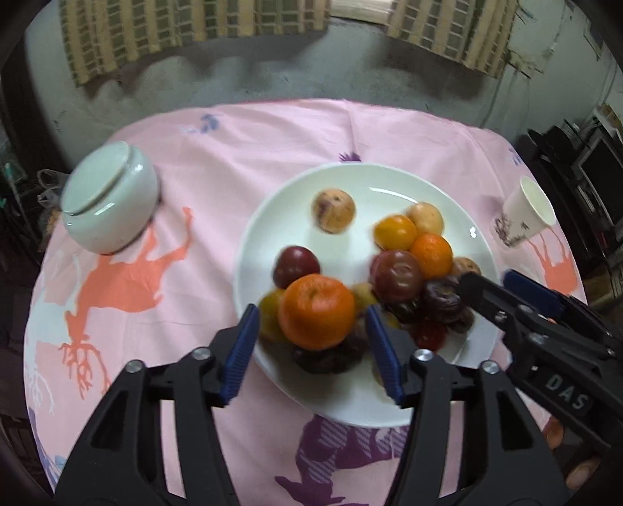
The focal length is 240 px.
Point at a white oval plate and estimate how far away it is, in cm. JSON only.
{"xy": [351, 397], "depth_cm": 15.6}
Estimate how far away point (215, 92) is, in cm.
67.0
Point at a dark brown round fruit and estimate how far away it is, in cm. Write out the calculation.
Location: (295, 262)
Opposite edges: (272, 274), (314, 255)
Size in pixels = √((314 - 272)² + (274 - 255)²) = 46 px
Real size ≈ 3.5 cm
Depth = focal length × real size / size in pixels = 240 × 3.5 / 46 = 18.3 cm
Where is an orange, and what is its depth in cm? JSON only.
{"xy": [316, 306], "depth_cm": 12.3}
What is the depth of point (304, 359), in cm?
14.6
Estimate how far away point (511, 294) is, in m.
0.087
